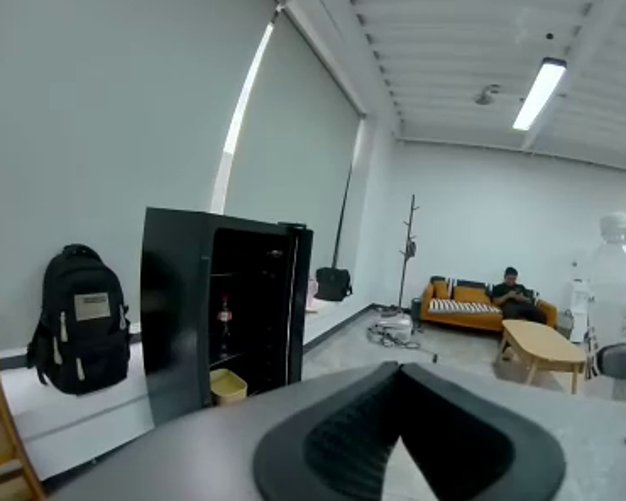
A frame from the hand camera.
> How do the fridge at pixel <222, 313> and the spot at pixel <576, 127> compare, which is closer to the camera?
the fridge at pixel <222, 313>
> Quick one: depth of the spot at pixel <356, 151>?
about 9.7 feet
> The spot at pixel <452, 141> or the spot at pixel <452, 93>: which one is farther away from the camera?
the spot at pixel <452, 141>
